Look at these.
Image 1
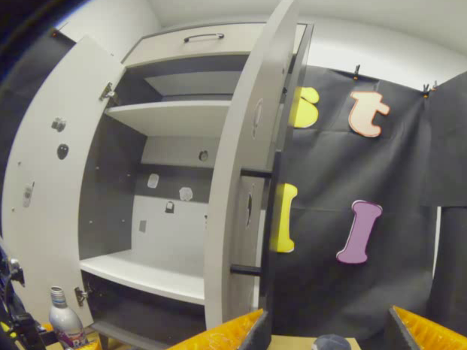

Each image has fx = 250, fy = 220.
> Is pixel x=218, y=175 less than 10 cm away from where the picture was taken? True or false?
false
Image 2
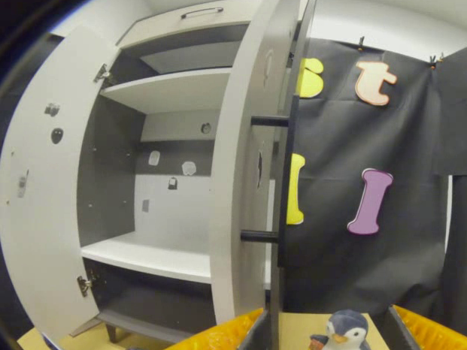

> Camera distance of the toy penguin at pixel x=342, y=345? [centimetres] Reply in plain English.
Along the camera's viewing axis, the toy penguin at pixel x=342, y=345 is 37.2 cm out.
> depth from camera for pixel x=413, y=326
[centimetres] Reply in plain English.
From the lens, pixel x=413, y=326 is about 7.3 cm away.
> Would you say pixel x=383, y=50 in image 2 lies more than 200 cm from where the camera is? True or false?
false
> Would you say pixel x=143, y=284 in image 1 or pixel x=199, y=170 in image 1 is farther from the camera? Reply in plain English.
As for pixel x=143, y=284 in image 1 and pixel x=199, y=170 in image 1, the farther away is pixel x=199, y=170 in image 1.
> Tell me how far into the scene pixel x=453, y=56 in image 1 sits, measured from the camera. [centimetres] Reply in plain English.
Pixel x=453, y=56 in image 1 sits 128.5 cm from the camera.
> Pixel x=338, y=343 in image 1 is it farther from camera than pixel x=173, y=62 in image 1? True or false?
false
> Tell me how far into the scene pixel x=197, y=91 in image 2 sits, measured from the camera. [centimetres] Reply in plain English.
Pixel x=197, y=91 in image 2 has a depth from the camera of 55.7 cm.
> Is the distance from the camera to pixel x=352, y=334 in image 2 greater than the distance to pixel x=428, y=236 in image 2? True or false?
false
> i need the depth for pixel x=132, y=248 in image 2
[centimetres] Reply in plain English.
The estimated depth of pixel x=132, y=248 in image 2 from the camera is 51.9 cm.
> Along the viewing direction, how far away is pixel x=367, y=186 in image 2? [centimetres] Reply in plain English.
The z-distance from the camera to pixel x=367, y=186 in image 2 is 82.2 cm.
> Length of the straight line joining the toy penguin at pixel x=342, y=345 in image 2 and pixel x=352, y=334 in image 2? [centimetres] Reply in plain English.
The 3D distance between the toy penguin at pixel x=342, y=345 in image 2 and pixel x=352, y=334 in image 2 comes to 5.8 cm.
